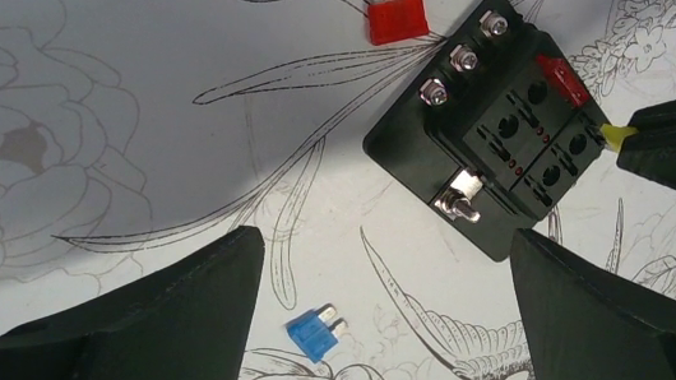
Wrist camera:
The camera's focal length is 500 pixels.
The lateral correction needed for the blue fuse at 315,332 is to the left.
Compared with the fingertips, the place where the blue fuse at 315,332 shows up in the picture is lower.
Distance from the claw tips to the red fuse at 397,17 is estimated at 6.9 centimeters.
